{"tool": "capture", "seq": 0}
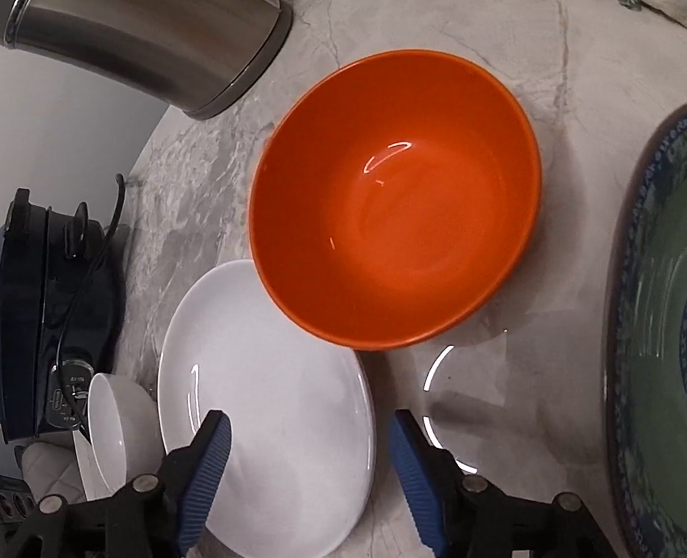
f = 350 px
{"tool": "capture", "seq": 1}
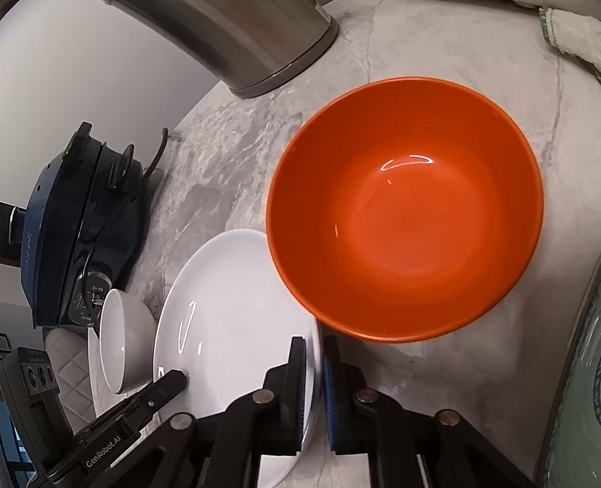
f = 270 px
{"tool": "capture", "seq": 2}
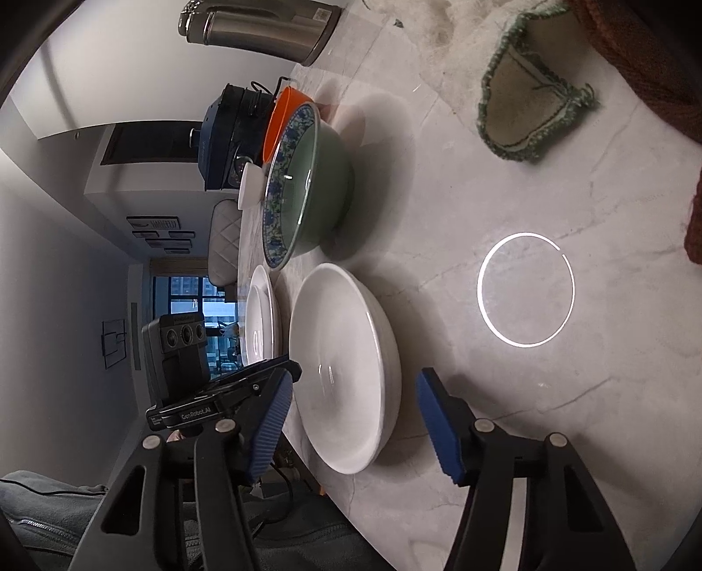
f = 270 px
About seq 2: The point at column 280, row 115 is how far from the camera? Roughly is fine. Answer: 30 cm.
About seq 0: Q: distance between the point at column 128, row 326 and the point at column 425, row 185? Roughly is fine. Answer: 36 cm.
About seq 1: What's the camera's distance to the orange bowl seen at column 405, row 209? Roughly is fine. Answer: 13 cm.
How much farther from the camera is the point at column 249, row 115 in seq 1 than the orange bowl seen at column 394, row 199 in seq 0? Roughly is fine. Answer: 12 cm.
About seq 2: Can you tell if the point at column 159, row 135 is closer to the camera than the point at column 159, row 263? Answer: Yep.
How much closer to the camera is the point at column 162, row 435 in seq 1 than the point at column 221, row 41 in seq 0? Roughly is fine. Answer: 18 cm.
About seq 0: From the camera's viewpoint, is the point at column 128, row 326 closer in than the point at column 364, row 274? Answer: Nope.
